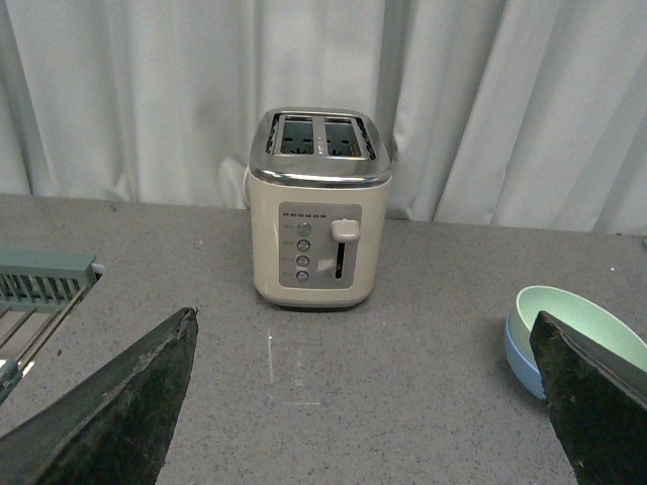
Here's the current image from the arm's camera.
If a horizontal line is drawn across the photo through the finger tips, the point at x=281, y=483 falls below it.
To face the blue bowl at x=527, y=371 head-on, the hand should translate 183 millimeters to the right and 223 millimeters down.
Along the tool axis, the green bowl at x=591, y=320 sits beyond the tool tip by 246 millimeters.
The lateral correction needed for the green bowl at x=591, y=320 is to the right.
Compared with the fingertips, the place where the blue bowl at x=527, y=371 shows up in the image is lower.
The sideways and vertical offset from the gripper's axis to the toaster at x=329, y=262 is 3 millimeters to the left and 167 millimeters down.
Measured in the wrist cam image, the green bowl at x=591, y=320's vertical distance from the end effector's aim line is 209 millimeters down.
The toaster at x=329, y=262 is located 340 millimeters from the end effector's fingertips.
